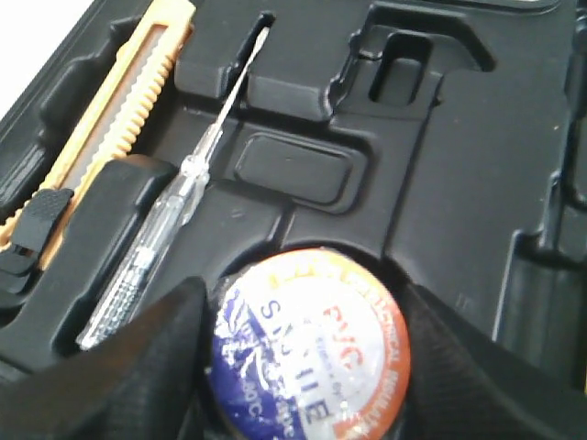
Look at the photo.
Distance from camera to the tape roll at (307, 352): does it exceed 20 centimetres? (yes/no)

no

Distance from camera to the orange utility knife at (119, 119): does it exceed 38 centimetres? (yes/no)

no

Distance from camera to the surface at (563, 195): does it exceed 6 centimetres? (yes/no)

yes

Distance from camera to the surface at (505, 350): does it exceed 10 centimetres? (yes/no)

no

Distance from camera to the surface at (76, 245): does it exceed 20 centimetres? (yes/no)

no

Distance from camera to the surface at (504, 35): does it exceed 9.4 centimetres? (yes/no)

yes

